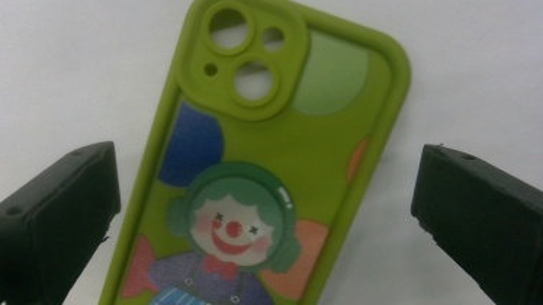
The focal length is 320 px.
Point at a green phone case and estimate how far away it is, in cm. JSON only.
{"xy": [333, 137], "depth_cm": 10.6}
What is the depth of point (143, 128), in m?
0.125
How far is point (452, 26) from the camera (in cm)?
10.8
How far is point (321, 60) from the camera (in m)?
0.103
